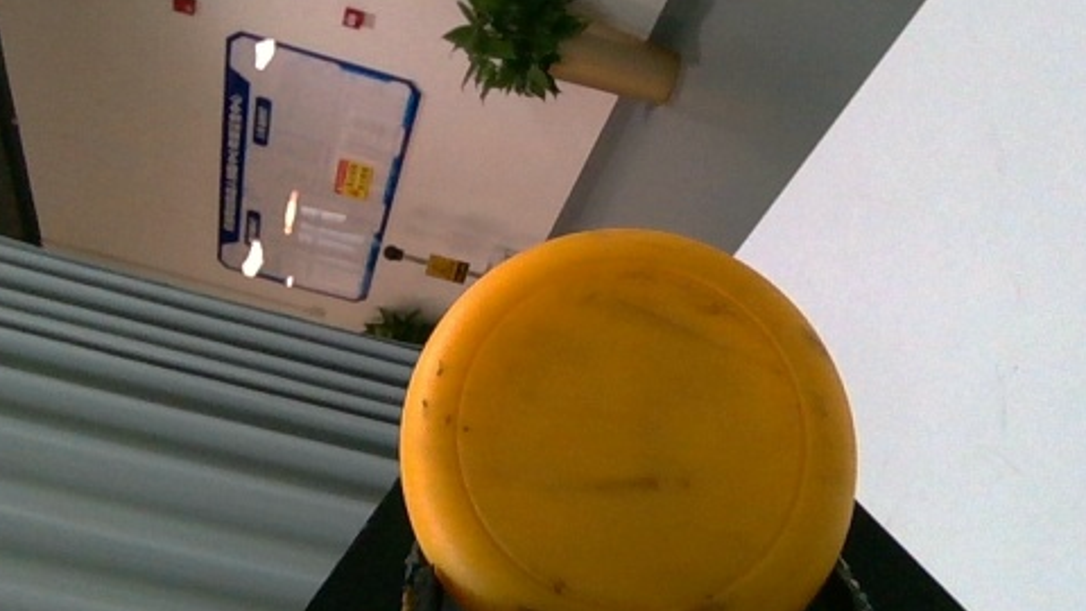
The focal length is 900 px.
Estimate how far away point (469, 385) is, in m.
0.075
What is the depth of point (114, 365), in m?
1.365
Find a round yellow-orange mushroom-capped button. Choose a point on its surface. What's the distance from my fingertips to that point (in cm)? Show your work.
Where the fingertips would meet: at (581, 446), depth ≈ 10.0 cm
Round yellow-orange mushroom-capped button: at (627, 449), depth ≈ 7.3 cm
Forward = object depth - fingertip depth = 7.3 - 10.0 = -2.7 cm
Right of the fingertips ≈ 0.2 cm
Down from the fingertips ≈ -0.6 cm
Straight-line distance = sqrt(forward^2 + right^2 + down^2) = sqrt((-2.7)^2 + 0.2^2 + (-0.6)^2) = 2.8 cm
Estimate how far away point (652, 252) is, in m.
0.079
